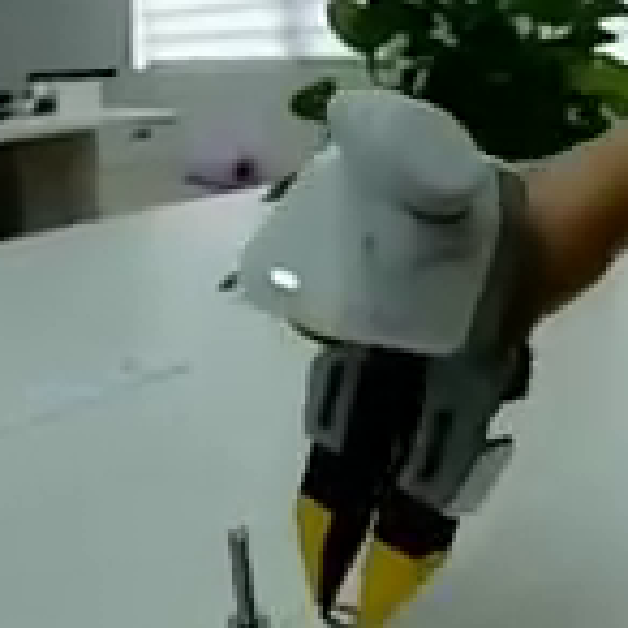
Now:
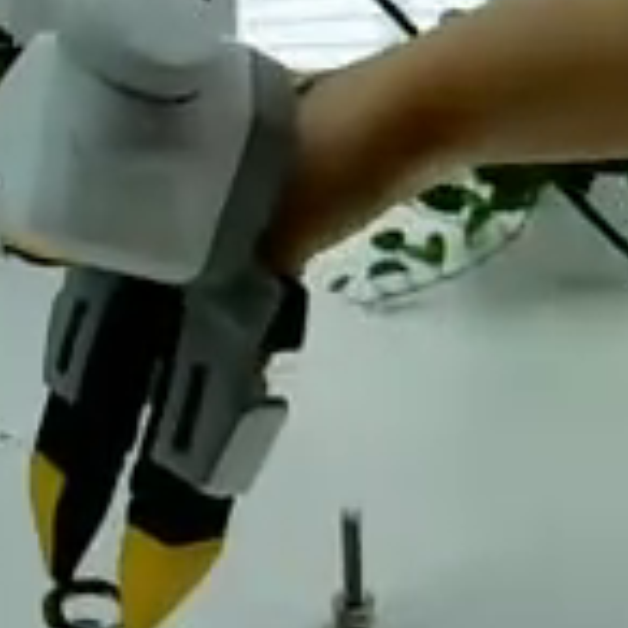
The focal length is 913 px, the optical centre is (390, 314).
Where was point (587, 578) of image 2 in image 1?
[504, 573]
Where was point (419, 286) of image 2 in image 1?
hidden
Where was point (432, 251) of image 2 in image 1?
hidden
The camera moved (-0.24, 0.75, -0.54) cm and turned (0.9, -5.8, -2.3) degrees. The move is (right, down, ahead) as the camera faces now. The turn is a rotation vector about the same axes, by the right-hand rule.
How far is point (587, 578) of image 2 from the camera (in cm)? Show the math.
Same point in image 1: (504, 573)
Lens distortion: too large to triangulate
Depth ≈ 44.5 cm
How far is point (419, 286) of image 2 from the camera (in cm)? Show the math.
Same point in image 1: hidden, so can't triangulate
Depth ≈ 101.6 cm
